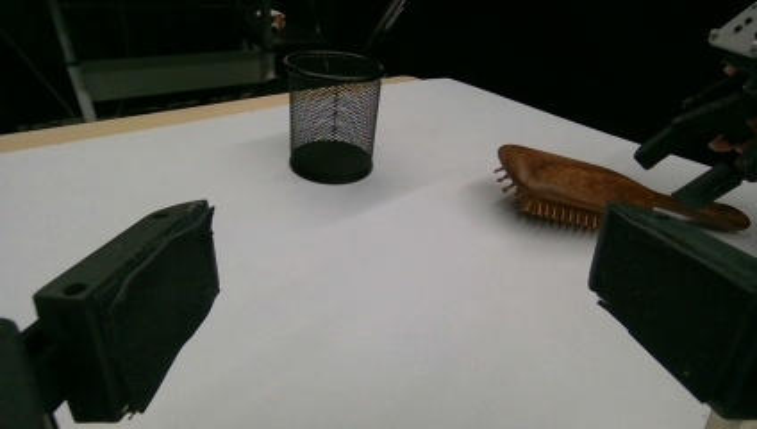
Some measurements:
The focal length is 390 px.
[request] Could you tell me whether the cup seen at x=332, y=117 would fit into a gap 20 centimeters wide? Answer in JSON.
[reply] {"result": true}
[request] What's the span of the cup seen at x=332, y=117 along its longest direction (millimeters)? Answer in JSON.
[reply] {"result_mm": 127}
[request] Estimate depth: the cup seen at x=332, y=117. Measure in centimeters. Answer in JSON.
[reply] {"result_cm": 32.5}
